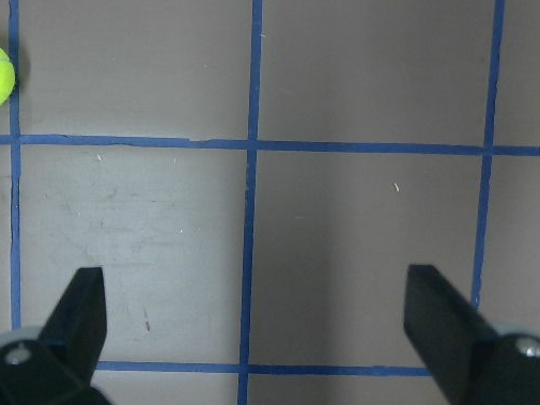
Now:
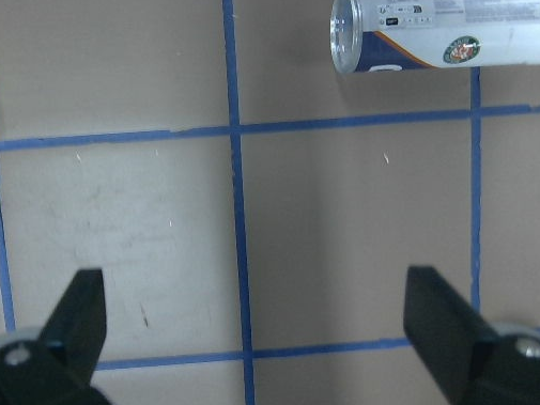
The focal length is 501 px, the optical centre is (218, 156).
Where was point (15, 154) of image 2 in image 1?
[39, 148]
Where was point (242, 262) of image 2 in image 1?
[247, 275]
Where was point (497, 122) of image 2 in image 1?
[508, 161]
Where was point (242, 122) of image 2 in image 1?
[260, 138]
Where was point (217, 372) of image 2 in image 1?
[212, 383]
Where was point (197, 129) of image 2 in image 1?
[216, 141]
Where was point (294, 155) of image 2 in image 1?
[307, 175]
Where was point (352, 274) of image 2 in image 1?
[354, 297]
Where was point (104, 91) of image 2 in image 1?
[130, 96]
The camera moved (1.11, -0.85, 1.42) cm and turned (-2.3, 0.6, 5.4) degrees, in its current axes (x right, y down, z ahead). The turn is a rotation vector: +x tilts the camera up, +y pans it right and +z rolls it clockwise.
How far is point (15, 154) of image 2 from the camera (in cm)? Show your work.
Match in image 1: (39, 148)
Lens distortion: small
Corrected for the turn = (39, 148) rotated by (2.3, -0.6, -5.4) degrees = (32, 145)
Parallax in x = 32 - 15 = 17 px
Pixels from centre = 32 - 218 = -186 px
Depth = (focal length * move right - pixels from centre * move ahead) / parallax = (501 * 1.11 - (-186) * 1.42) / 17 = (556.11 - (-264.12)) / 17 = 820.23 / 17 = 48.2 cm
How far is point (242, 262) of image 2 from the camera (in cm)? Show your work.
Match in image 1: (247, 275)
Lens distortion: small
Corrected for the turn = (247, 275) rotated by (2.3, -0.6, -5.4) degrees = (252, 251)
Parallax in y = 251 - 262 = -11 px
Pixels from centre = 251 - 156 = 95 px
Depth = (focal length * move down - pixels from centre * move ahead) / parallax = (501 * (-0.85) - 95 * 1.42) / (-11) = (-425.85 - 134.9) / (-11) = -560.75 / (-11) = 51.0 cm
